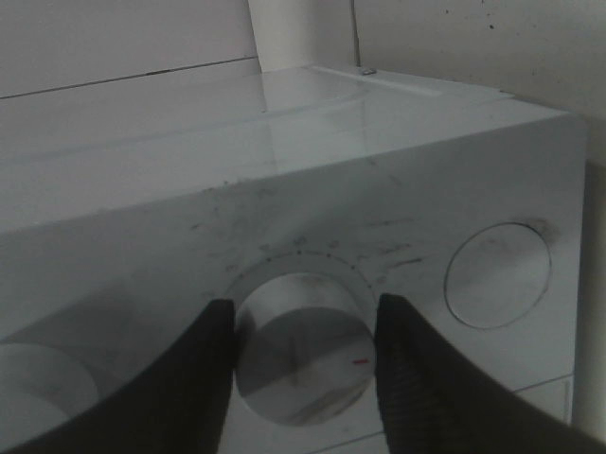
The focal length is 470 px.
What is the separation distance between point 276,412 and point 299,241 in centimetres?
4.4

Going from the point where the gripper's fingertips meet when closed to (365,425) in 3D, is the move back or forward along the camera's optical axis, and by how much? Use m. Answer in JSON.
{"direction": "forward", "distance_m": 0.030}

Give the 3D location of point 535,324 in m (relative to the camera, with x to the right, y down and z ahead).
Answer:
(0.074, 0.037, 0.152)

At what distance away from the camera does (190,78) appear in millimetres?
828

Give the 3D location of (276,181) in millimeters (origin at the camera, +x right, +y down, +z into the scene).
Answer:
(-7, -7, 120)

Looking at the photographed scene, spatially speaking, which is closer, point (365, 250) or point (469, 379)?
point (469, 379)

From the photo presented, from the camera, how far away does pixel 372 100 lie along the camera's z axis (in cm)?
19.8

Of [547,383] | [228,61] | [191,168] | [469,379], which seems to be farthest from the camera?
[228,61]

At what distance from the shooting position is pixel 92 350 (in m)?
0.123

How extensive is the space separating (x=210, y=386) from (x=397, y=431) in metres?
0.040

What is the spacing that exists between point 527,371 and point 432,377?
97 millimetres

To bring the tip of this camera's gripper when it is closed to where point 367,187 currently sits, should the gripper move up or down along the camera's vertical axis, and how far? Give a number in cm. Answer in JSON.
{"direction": "up", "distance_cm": 3.7}

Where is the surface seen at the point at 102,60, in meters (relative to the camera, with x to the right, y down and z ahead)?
(-0.327, -0.243, 0.778)

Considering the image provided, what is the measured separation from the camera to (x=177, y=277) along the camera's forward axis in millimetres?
122

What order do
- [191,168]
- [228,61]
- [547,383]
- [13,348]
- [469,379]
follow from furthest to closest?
[228,61] > [547,383] > [191,168] > [13,348] > [469,379]

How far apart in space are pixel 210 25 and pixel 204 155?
0.742 meters

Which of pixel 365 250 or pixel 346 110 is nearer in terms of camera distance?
pixel 365 250

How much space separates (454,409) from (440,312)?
0.074 meters

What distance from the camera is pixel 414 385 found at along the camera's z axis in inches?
3.46

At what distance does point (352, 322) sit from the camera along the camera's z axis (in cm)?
11.8

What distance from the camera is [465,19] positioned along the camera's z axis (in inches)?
8.39

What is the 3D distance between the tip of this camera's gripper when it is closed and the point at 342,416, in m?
0.044

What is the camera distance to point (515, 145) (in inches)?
5.17

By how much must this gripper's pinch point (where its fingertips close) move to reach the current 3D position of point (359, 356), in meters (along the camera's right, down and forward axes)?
(0.014, 0.006, 0.000)

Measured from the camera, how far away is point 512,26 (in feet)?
0.598

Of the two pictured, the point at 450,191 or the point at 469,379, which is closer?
the point at 469,379

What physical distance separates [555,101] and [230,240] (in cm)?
12.6
